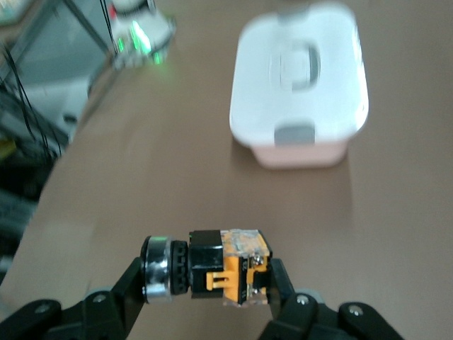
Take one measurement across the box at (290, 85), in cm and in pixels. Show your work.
True size ~ 24.0 cm
Opposite edges: (232, 89), (365, 82)
Size in pixels = sqrt((365 - 232)**2 + (89 - 82)**2) = 133 px
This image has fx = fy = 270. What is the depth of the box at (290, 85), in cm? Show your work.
Distance from the camera = focal length * true size / size in pixels = 270 * 24.0 / 133 = 48.7 cm
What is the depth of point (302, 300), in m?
0.110
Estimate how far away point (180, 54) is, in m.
0.907
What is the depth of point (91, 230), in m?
0.675
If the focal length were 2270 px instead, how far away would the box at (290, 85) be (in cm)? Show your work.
Distance from the camera = focal length * true size / size in pixels = 2270 * 24.0 / 133 = 409.6 cm
